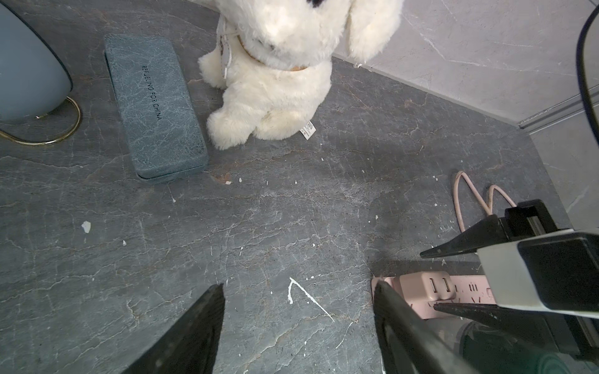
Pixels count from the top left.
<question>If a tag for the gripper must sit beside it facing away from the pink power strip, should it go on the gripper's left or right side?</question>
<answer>left</answer>
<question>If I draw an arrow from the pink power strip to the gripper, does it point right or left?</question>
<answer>left</answer>
